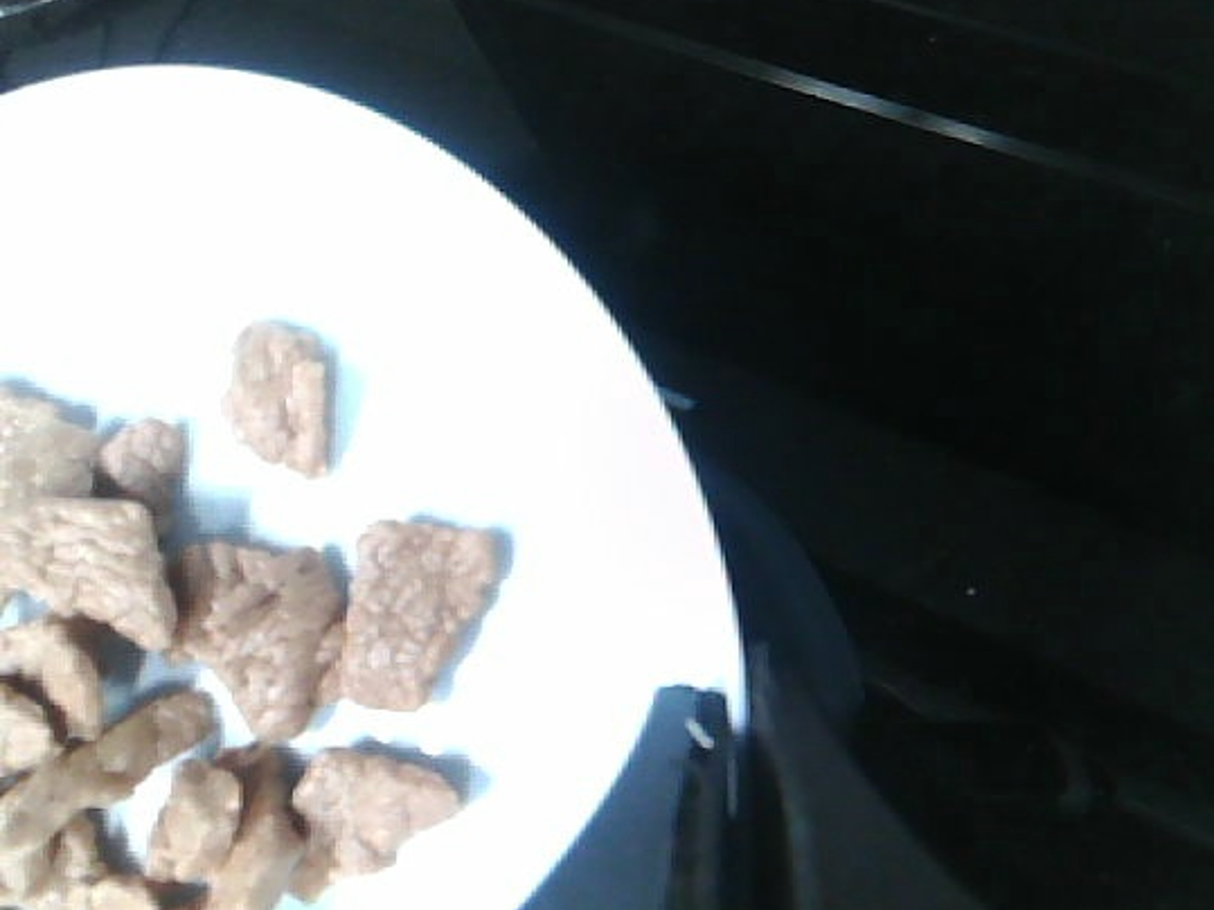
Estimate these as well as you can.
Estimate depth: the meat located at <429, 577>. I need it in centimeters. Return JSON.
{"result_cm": 15.9}
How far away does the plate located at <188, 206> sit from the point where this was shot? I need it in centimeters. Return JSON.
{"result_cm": 15.8}
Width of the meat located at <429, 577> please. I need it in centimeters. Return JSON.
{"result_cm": 1.7}
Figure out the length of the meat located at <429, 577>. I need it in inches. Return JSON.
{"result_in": 1.0}
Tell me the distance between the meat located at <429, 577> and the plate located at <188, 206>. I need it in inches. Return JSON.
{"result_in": 2.5}
